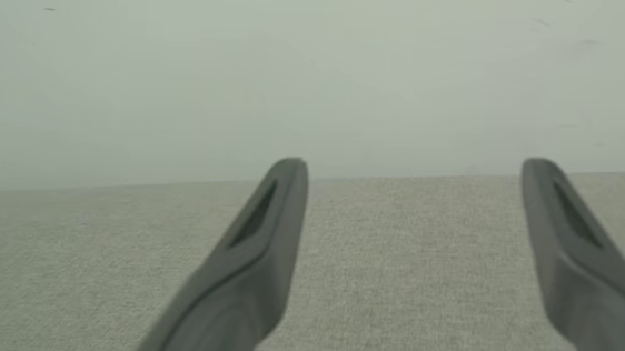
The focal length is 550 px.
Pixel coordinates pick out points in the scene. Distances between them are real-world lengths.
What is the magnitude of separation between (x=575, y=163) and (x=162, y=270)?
1.578 ft

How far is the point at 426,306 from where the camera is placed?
1.042ft

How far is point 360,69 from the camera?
0.65 m

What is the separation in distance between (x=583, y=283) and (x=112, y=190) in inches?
22.82

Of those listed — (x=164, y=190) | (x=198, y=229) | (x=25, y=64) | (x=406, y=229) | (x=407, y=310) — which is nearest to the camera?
(x=407, y=310)

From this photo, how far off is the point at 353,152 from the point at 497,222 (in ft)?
1.09

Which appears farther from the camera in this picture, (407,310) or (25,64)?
(25,64)

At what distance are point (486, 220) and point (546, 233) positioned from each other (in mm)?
320

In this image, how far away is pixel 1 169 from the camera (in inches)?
34.13

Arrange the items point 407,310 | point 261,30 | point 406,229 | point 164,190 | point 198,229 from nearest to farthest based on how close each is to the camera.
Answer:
point 407,310
point 406,229
point 198,229
point 164,190
point 261,30

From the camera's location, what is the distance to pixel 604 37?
55.1cm

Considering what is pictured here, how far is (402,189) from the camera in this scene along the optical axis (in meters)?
0.47

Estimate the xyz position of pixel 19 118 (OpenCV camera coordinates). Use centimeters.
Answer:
(-39.7, -8.1, 81.6)

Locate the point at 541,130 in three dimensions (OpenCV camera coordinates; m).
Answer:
(0.275, -0.054, 0.619)

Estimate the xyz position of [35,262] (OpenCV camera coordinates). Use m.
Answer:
(-0.205, 0.065, 0.451)

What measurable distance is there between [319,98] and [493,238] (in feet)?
1.19

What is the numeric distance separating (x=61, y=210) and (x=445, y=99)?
415 mm

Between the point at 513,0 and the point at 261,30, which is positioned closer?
the point at 513,0

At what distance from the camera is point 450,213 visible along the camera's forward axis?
16.12 inches

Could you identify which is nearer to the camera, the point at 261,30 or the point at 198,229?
the point at 198,229

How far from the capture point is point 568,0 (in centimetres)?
54.6

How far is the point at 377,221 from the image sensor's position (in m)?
0.42

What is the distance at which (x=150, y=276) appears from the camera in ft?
1.31
